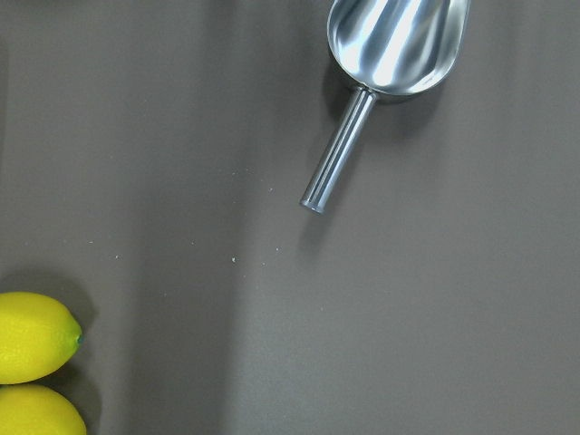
In this photo, of point <385, 146> and point <350, 146>, the more distant one is point <385, 146>.
The camera sees point <160, 268> at a depth of 34.8cm.
Point <138, 319> sits 35.0cm from the camera.
In the real scene, the metal scoop @ <393, 46> and point <80, 121> are separated by 25.9cm, point to point.
Measured from the camera, the metal scoop @ <393, 46> is 31.8cm away.
